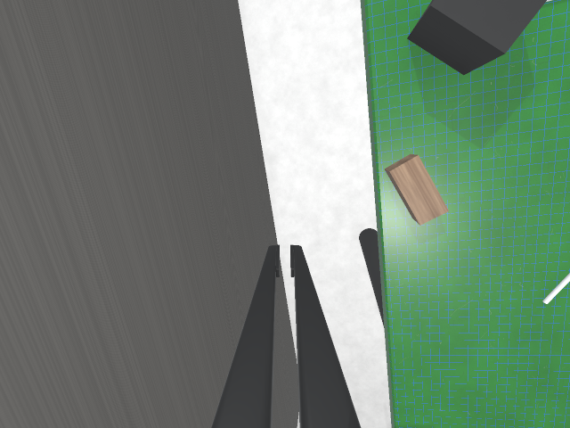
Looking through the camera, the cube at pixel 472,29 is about 6.9 inches away.
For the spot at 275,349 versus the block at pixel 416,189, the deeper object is the spot at 275,349.
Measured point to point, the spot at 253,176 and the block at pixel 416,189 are 32.4 inches apart.
